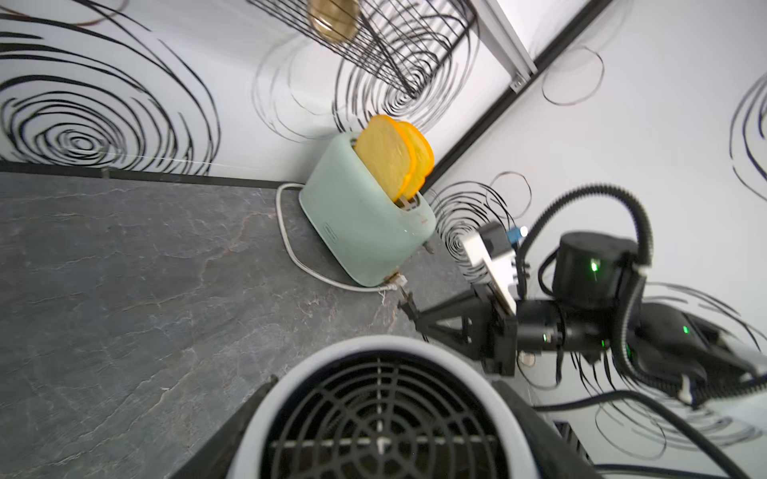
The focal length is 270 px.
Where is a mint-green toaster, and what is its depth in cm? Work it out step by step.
Pixel: (371, 233)
Edge pixels: (316, 165), (407, 258)
Apparent span = sqrt((407 - 316)^2 + (258 - 165)^2) = 130 px
Actual span: about 21.9 cm
Depth = focal length * actual span / apparent span = 270 * 21.9 / 130 = 45.5 cm
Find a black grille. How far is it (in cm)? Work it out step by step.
Pixel: (382, 416)
Edge pixels: (277, 415), (486, 415)
Apparent span = 486 - 277 = 209 px
Actual span: about 5.4 cm
Depth = focal length * actual span / apparent span = 270 * 5.4 / 209 = 7.0 cm
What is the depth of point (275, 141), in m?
0.48
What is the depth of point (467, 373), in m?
0.08
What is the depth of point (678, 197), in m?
0.54
